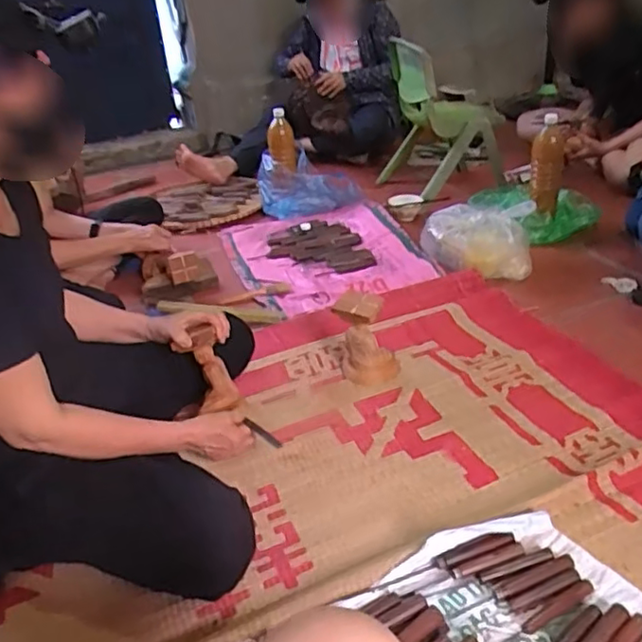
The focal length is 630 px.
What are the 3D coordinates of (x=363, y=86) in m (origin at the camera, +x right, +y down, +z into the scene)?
(0.174, -0.965, 2.594)

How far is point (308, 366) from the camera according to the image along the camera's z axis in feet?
4.29

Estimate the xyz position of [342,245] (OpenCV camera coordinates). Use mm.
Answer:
(61, -217, 1817)

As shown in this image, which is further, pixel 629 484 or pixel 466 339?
pixel 466 339

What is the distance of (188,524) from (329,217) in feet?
4.23

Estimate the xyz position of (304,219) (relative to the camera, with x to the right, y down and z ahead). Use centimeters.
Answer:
(-5.2, -32.1, 198.8)

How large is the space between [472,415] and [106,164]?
2058mm

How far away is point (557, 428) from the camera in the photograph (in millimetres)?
1086

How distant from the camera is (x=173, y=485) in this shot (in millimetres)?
868

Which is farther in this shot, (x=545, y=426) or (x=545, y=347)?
(x=545, y=347)

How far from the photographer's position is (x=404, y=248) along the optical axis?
1775 millimetres

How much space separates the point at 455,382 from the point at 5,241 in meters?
0.82

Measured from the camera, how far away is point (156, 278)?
160.3 centimetres

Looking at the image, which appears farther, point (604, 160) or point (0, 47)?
point (604, 160)

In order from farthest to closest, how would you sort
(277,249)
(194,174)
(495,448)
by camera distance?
1. (194,174)
2. (277,249)
3. (495,448)

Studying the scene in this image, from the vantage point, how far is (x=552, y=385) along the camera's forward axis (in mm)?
1188

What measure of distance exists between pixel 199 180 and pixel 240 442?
5.109 feet

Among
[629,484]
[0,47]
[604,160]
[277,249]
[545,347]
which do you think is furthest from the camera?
[604,160]

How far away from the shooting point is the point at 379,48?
255.4 centimetres

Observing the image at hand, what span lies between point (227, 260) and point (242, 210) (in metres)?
0.36

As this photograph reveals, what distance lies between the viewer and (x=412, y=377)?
1252 mm

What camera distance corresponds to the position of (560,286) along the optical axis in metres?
1.53

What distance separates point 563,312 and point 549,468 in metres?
0.53
